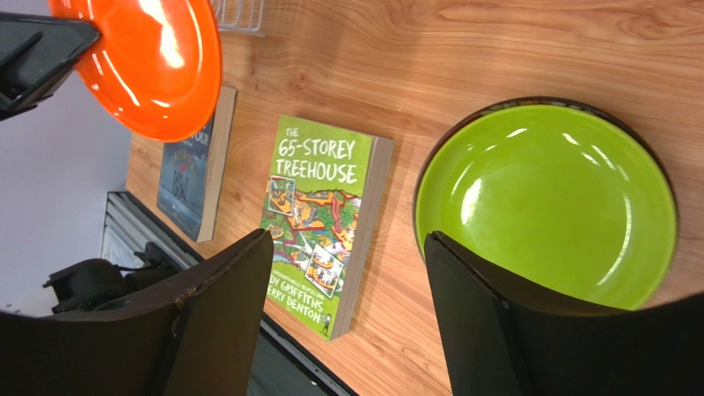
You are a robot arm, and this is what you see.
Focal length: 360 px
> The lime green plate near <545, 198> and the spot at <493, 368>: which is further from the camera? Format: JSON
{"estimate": "lime green plate near <545, 198>"}
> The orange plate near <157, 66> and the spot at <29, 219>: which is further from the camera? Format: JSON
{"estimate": "spot at <29, 219>"}
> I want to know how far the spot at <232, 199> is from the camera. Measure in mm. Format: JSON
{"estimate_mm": 470}
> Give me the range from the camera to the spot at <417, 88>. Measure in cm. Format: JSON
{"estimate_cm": 30.1}
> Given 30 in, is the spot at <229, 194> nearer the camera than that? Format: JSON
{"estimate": true}
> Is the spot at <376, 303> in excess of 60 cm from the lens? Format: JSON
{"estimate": false}
